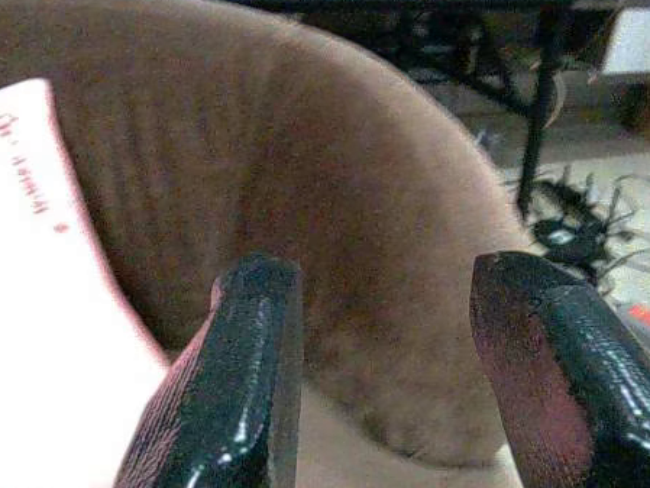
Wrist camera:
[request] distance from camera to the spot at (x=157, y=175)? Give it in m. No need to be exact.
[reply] 0.59 m
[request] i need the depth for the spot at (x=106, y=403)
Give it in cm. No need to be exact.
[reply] 43 cm
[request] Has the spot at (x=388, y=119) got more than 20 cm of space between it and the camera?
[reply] yes
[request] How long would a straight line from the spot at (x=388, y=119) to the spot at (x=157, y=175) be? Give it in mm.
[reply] 236 mm
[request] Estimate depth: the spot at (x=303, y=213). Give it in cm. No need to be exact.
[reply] 55 cm
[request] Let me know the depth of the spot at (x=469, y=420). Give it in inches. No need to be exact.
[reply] 19 in
